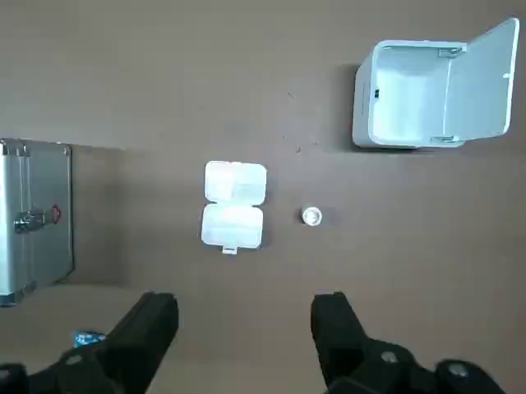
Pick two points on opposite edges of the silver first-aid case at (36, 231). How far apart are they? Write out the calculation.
Actual size ≈ 23.7 cm
Opposite edges: (36, 141), (36, 288)
Apparent size = 288 - 141 = 147 px
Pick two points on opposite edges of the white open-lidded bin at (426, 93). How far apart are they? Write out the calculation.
Actual size ≈ 15.3 cm
Opposite edges: (436, 42), (436, 146)
Apparent size = 146 - 42 = 104 px
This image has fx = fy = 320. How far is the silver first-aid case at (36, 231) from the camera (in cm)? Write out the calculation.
Depth = focal length · actual size / apparent size = 320 · 23.7 / 147 = 51.6 cm
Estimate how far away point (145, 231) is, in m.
0.606
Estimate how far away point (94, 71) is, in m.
0.570
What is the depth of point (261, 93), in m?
0.572
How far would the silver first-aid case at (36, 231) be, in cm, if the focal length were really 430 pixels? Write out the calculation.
Depth = focal length · actual size / apparent size = 430 · 23.7 / 147 = 69.3 cm
